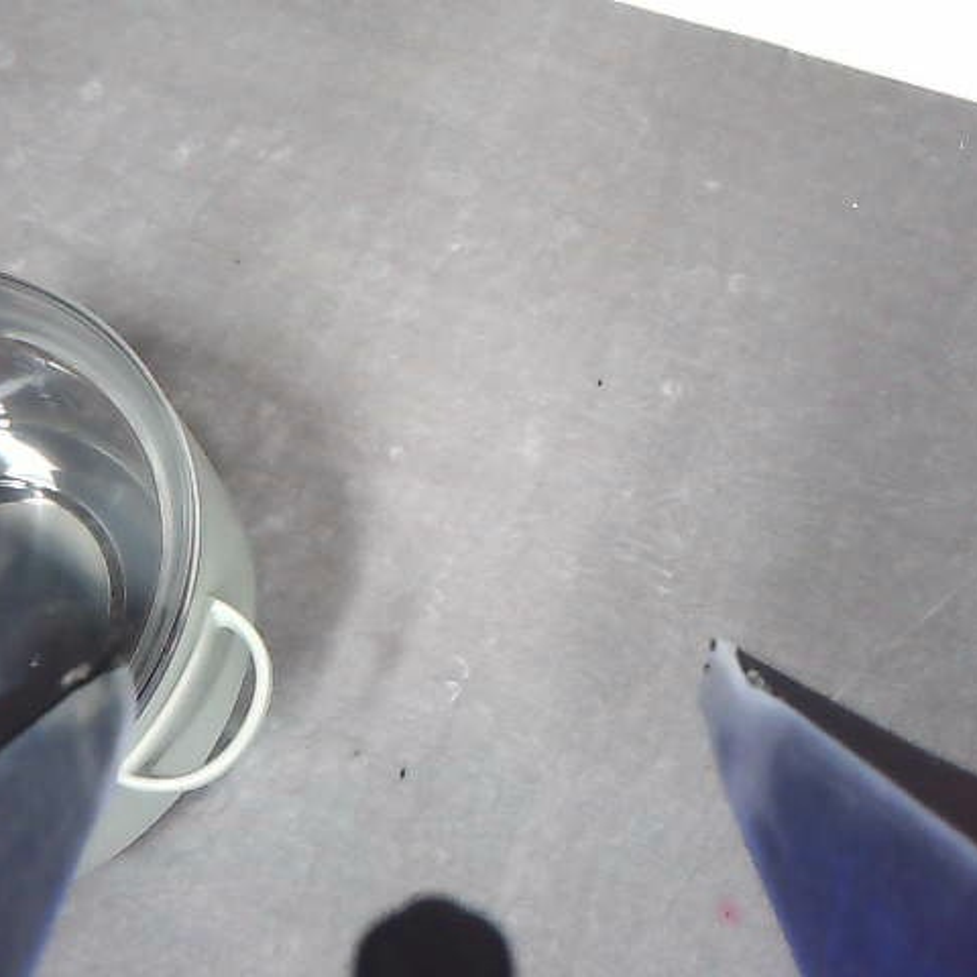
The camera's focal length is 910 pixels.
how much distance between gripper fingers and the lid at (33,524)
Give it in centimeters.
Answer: Distance is 37.4 centimeters.
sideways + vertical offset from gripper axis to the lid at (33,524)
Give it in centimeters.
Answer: It's 19.0 centimeters left and 11.0 centimeters down in the gripper's frame.
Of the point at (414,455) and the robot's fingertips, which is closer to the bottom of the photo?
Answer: The robot's fingertips are closer to the bottom edge than the point at (414,455).
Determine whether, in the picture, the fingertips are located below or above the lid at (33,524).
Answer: In the picture, the fingertips are below the lid at (33,524).
